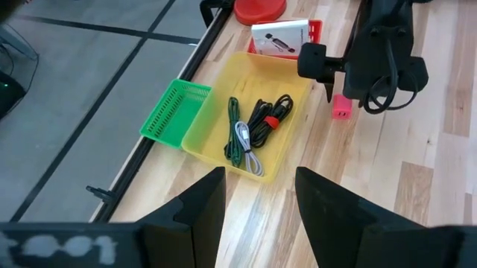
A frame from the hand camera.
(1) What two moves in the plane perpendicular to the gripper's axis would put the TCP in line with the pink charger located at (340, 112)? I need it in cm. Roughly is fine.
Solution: Right: 18 centimeters, down: 6 centimeters.
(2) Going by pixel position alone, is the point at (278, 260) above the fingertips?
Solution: No.
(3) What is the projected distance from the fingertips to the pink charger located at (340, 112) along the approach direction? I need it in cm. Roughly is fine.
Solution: 36 centimeters.
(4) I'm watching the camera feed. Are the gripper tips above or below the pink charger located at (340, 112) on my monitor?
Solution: Below.
